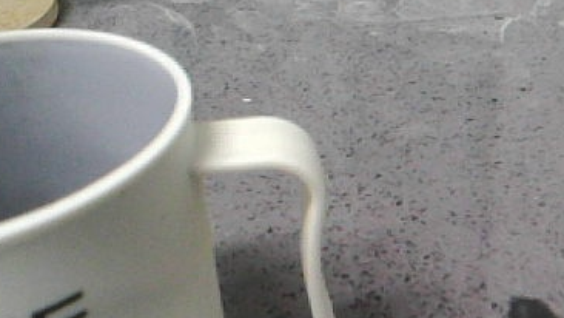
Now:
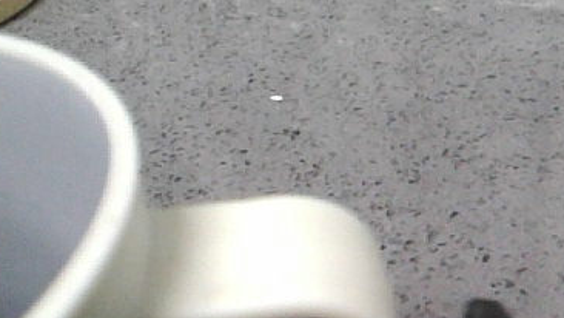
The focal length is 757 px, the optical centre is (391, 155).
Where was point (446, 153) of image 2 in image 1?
[374, 136]
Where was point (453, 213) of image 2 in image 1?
[377, 175]
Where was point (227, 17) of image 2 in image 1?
[206, 41]
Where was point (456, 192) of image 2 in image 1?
[381, 161]
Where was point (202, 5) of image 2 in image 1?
[186, 32]
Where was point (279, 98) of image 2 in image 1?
[249, 100]
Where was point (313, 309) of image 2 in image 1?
[271, 153]
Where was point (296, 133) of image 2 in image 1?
hidden
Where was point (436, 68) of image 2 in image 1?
[371, 77]
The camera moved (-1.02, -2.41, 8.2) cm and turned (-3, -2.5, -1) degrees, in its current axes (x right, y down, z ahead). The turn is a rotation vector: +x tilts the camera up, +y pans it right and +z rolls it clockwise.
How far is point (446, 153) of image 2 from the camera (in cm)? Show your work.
Match in image 1: (374, 136)
Lens distortion: small
Without the rotation = (374, 136) rotated by (3, 2.5, 1) degrees = (408, 96)
Parallax in y = 96 - 153 = -57 px
Pixels from centre = 96 - 155 = -59 px
Depth = (focal length * move down - pixels from centre * move ahead) / parallax = (757 * (-2.41) - (-59) * 8.2) / (-57) = (-1824.37 - (-483.8)) / (-57) = -1340.57 / (-57) = 23.5 cm
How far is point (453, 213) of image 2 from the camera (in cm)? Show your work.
Match in image 1: (377, 175)
Lens distortion: small
Without the rotation = (377, 175) rotated by (3, 2.5, 1) degrees = (410, 135)
Parallax in y = 135 - 213 = -78 px
Pixels from centre = 135 - 155 = -20 px
Depth = (focal length * move down - pixels from centre * move ahead) / parallax = (757 * (-2.41) - (-20) * 8.2) / (-78) = (-1824.37 - (-164)) / (-78) = -1660.37 / (-78) = 21.3 cm
